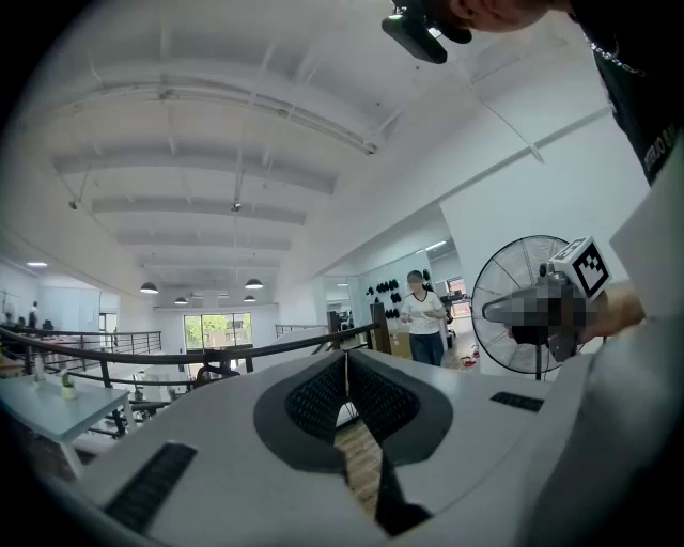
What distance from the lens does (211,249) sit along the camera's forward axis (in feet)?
13.682

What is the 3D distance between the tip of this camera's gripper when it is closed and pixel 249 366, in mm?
1550

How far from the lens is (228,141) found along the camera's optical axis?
63.56 inches

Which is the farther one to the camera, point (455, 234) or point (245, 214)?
point (245, 214)

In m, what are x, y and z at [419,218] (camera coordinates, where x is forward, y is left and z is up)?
(1.778, -0.908, 0.652)

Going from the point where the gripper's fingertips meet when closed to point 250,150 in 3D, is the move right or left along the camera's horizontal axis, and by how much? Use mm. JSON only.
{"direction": "left", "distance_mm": 1400}

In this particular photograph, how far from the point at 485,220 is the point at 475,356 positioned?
4.601 ft

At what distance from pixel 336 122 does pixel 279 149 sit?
0.967 meters

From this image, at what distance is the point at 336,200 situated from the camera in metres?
2.893

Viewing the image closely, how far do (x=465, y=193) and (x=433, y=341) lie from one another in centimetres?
159.6

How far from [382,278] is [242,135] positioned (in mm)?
4272

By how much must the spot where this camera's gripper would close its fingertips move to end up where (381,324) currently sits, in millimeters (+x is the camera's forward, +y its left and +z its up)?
(2014, -504, -651)

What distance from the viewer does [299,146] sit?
6.679ft

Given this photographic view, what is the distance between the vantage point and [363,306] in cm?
508.3

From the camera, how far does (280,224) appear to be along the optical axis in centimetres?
410.5

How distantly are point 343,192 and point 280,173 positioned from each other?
1139mm

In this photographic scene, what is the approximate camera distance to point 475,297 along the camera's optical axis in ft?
2.634

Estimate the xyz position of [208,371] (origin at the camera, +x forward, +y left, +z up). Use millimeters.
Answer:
(899, 1018, -747)

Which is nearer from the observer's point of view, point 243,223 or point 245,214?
point 245,214

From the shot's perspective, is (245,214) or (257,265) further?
(257,265)

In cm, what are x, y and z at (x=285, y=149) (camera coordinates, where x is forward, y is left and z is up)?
(201.9, 87.0, 187.7)

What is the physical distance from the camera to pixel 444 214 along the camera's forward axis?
1408mm

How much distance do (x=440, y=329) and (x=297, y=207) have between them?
14.093 ft

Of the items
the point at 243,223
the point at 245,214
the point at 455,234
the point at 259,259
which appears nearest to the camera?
the point at 455,234

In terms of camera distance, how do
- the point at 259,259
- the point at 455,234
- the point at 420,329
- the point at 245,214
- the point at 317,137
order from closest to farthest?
1. the point at 455,234
2. the point at 420,329
3. the point at 317,137
4. the point at 245,214
5. the point at 259,259

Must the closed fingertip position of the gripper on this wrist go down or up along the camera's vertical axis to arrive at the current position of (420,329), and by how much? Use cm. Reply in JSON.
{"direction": "down", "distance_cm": 59.8}

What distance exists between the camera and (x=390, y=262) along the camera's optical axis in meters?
4.302
